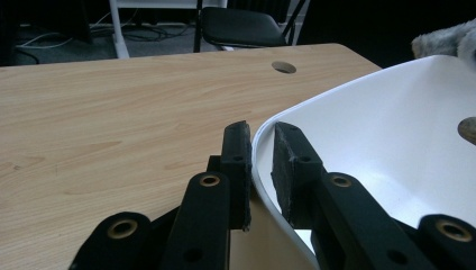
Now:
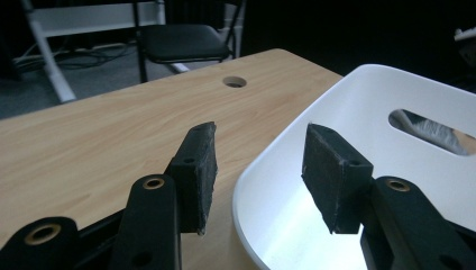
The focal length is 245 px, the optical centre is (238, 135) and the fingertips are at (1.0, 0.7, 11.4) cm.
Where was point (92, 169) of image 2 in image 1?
[128, 120]
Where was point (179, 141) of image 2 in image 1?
[215, 111]
